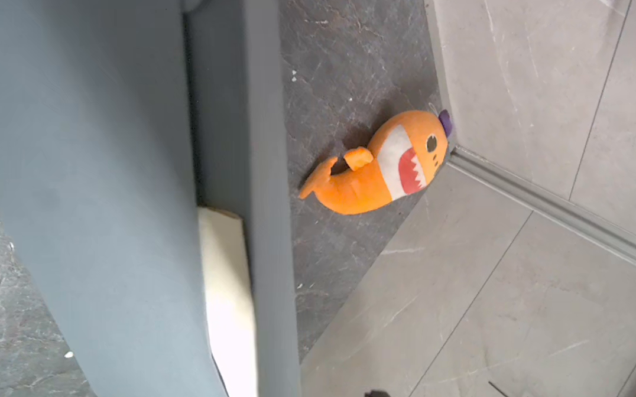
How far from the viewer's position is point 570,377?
67.1cm

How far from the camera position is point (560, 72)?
518 mm

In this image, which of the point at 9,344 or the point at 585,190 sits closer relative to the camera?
the point at 9,344

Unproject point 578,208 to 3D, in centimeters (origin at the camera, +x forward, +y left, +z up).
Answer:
(74.6, -49.4, -1.7)

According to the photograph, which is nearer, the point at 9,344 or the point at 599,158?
the point at 9,344

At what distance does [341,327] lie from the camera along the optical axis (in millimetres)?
865

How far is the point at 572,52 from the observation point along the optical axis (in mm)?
480

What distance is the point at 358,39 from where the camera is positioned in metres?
0.468

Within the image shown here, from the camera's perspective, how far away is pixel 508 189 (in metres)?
0.829

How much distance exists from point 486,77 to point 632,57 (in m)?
0.213

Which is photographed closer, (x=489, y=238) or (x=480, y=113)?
(x=480, y=113)

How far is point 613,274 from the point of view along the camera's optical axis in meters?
0.707

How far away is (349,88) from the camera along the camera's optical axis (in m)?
0.500

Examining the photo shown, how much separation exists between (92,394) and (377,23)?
0.510 m

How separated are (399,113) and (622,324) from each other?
0.518 metres

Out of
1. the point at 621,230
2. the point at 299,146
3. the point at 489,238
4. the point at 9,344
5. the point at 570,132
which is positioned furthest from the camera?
the point at 489,238

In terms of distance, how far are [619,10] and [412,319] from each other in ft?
1.952

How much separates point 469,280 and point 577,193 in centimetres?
24.7

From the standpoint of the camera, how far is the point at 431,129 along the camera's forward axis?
542mm

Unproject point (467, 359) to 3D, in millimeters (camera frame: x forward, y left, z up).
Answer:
(744, -282, -283)

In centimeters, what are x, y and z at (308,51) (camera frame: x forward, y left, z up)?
(42.3, 1.0, 14.7)

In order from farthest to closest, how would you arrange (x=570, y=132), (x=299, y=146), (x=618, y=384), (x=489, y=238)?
(x=489, y=238) → (x=618, y=384) → (x=570, y=132) → (x=299, y=146)

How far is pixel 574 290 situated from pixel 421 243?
292 millimetres
